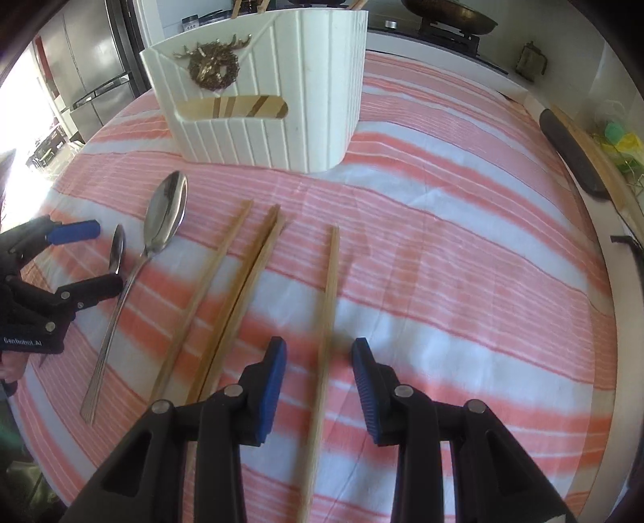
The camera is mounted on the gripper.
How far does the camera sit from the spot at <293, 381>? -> Somewhere near 11.8 cm.
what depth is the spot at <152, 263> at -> It's roughly 14.8 cm from the lens.
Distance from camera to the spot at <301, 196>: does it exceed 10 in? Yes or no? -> No
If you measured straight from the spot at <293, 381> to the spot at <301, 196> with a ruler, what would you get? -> I'd say 12.2 cm.
